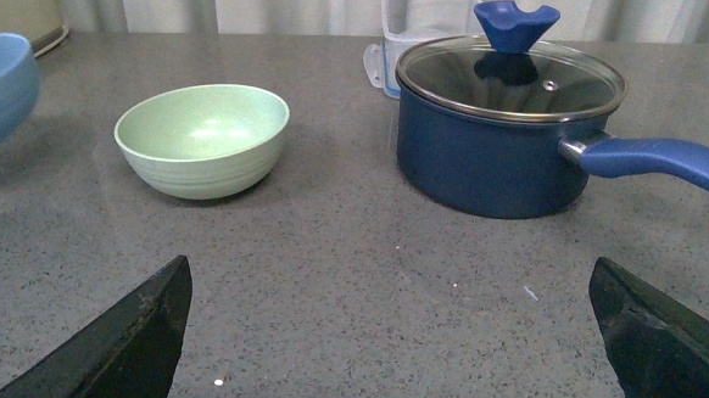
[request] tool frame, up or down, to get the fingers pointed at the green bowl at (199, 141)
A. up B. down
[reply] B. down
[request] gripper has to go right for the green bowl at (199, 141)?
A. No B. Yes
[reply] A. No
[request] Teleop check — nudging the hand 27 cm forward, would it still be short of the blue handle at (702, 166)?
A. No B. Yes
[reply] A. No
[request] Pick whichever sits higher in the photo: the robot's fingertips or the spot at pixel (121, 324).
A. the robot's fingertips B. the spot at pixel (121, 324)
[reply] A. the robot's fingertips
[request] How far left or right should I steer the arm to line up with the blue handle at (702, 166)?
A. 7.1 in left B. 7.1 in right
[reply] B. 7.1 in right
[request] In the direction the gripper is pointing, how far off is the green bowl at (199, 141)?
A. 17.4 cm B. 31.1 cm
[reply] B. 31.1 cm
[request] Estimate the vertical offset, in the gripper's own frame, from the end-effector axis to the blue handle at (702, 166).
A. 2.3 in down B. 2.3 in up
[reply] A. 2.3 in down
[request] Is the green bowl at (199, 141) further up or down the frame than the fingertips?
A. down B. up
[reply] B. up
